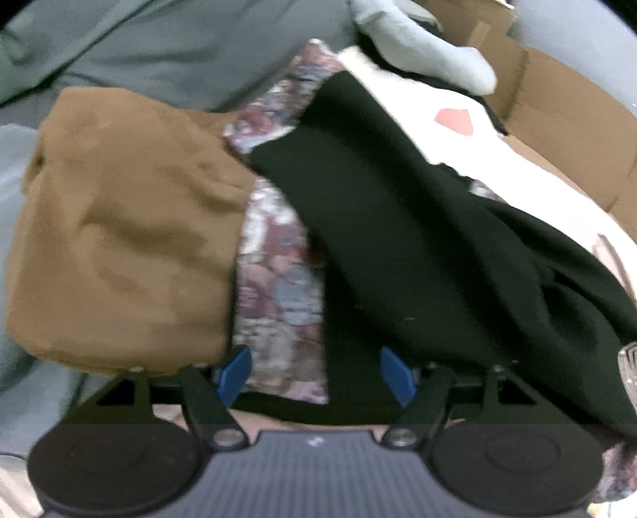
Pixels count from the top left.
1. which of the spot at pixel (x=543, y=301) and the spot at pixel (x=514, y=168) does the camera see from farther away
(A) the spot at pixel (x=543, y=301)
(B) the spot at pixel (x=514, y=168)
B
2. is the spot at pixel (x=454, y=359) closer than 30 centimeters to the camera
(A) Yes
(B) No
A
3. Estimate depth: the spot at pixel (x=174, y=224).
(A) 31.0 centimeters
(B) 15.9 centimeters
B
